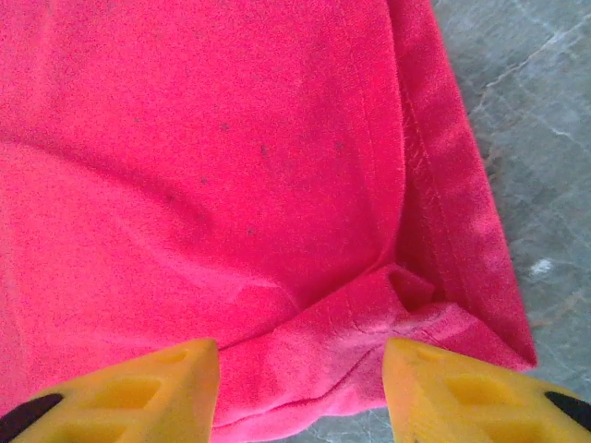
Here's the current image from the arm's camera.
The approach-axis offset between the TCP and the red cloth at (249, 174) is 5.7 centimeters.
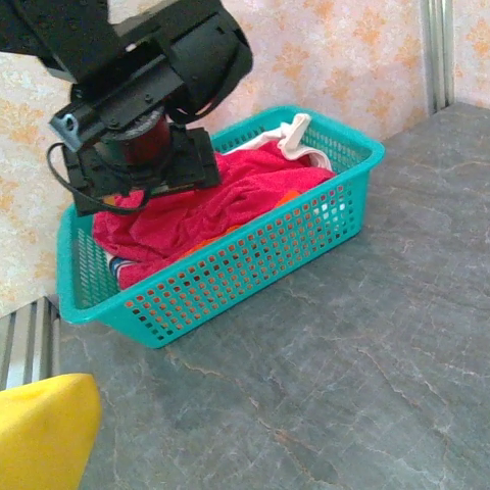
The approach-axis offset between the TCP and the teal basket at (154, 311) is 24.6 centimeters.
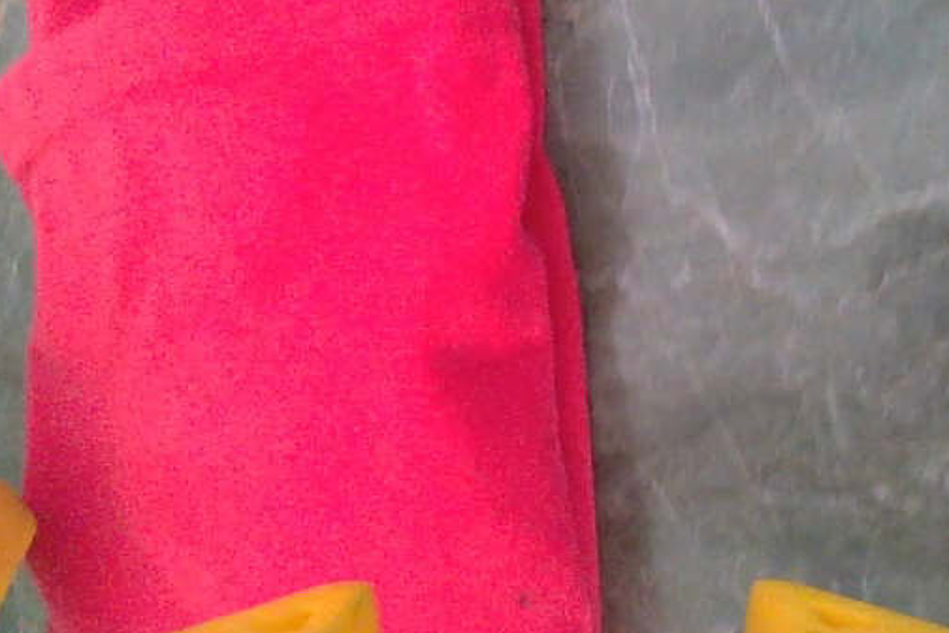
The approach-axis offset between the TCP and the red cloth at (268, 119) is 7.9 centimeters.
